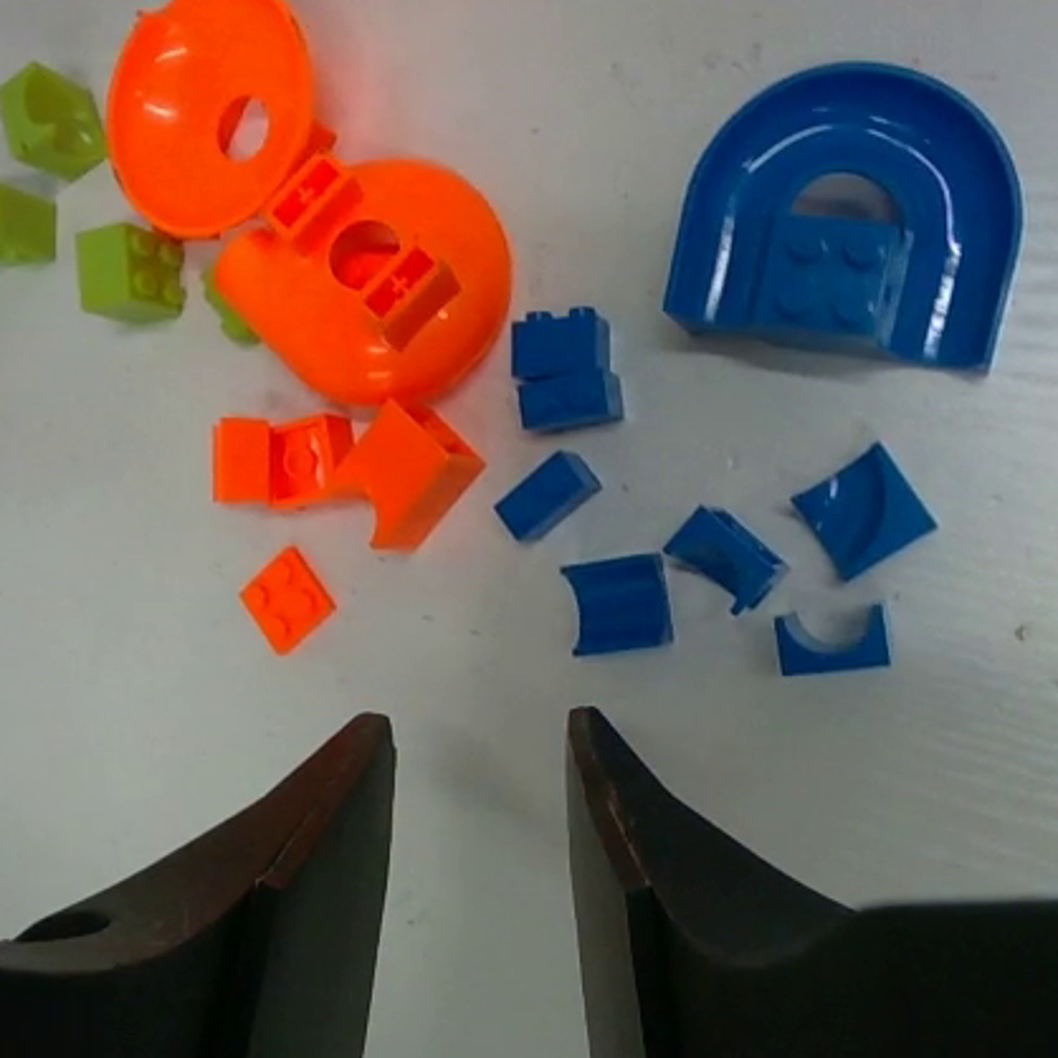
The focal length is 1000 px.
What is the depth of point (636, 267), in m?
0.173
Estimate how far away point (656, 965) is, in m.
0.060
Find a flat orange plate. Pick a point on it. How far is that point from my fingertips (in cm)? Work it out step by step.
Where the fingertips would meet: pixel (478, 731), depth ~ 14.9 cm
Flat orange plate: pixel (439, 348), depth ~ 17.6 cm
Forward = object depth - fingertip depth = 17.6 - 14.9 = 2.7 cm
Right of the fingertips ~ -0.8 cm
Down from the fingertips ~ -6.4 cm
Distance = sqrt(forward**2 + right**2 + down**2) = sqrt(2.7**2 + (-0.8)**2 + (-6.4)**2) = 7.0 cm
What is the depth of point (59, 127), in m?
0.208
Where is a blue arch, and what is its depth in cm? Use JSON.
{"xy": [851, 203], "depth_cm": 15.4}
